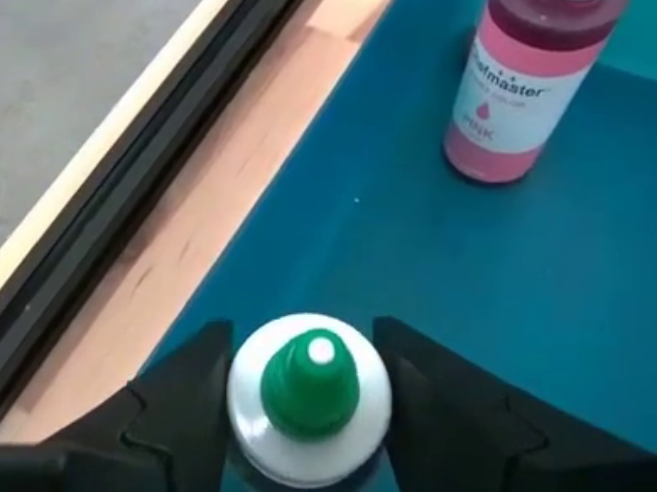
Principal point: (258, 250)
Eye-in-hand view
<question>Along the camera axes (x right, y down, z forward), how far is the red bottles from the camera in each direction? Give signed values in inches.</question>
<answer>(3.0, -2.1, 6.0)</answer>
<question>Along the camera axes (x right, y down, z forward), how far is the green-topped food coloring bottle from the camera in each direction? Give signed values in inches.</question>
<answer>(0.3, 0.8, 3.1)</answer>
